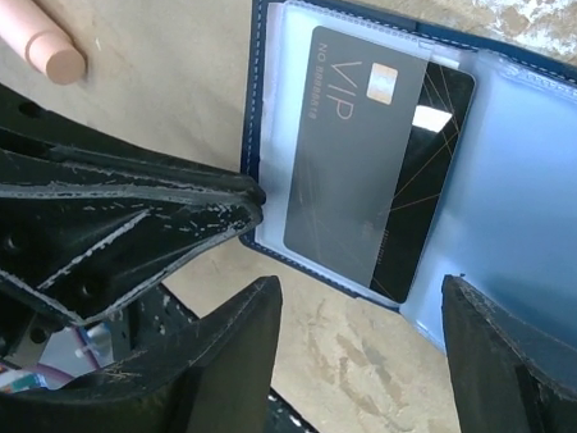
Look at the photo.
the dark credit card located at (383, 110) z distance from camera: 15.4 centimeters
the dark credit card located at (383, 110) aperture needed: 5.2 centimeters
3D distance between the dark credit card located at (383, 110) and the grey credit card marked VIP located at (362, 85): 1.0 centimeters
